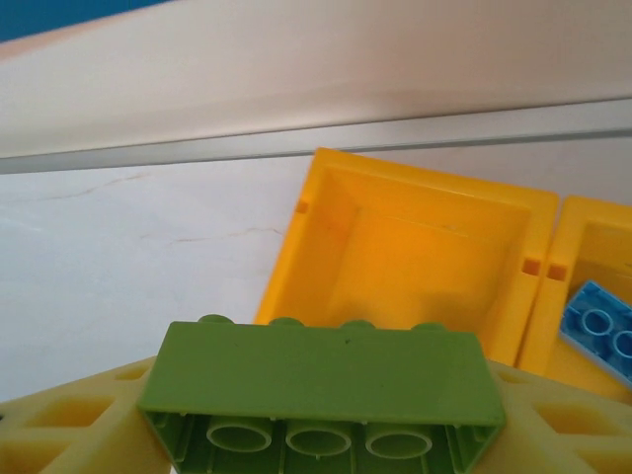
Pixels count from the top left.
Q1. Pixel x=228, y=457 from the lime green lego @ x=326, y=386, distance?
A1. about 1.3 inches

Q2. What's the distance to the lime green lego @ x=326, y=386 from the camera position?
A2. about 2.5 inches

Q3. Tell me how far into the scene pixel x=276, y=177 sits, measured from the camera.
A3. about 12.2 inches

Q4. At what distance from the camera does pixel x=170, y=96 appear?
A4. about 11.7 inches

